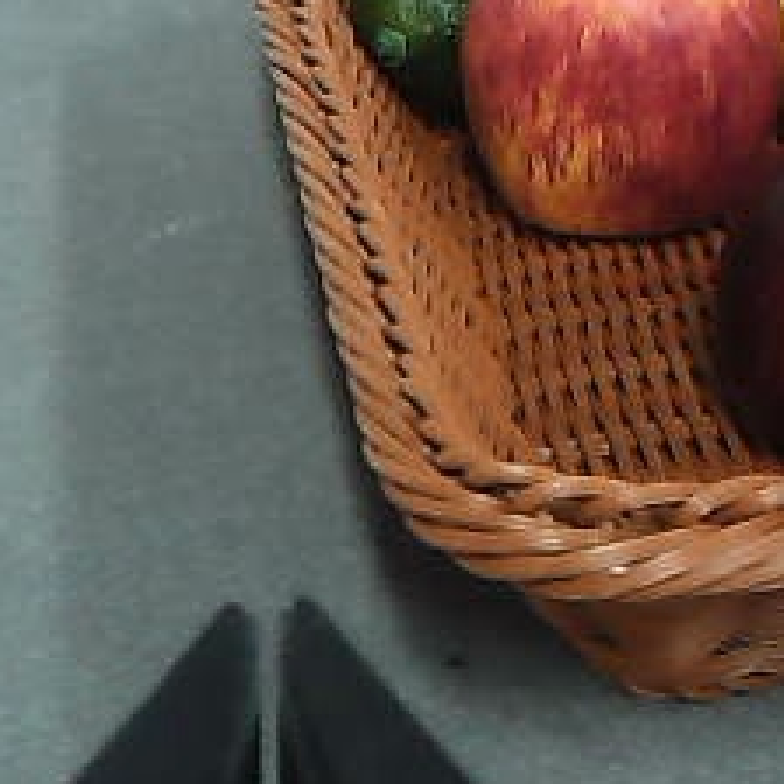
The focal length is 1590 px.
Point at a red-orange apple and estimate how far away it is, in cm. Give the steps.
Location: (621, 29)
Opposite edges: (463, 66), (782, 66)
Apparent span = 782 − 463 = 319 px
Actual span ≈ 6.6 cm
Depth = focal length × actual span ÷ apparent span = 1590 × 6.6 ÷ 319 = 32.9 cm
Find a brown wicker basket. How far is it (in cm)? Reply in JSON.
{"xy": [551, 439], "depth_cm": 30.6}
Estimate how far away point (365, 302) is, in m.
0.26
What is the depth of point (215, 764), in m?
0.10
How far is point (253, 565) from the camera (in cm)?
30.0
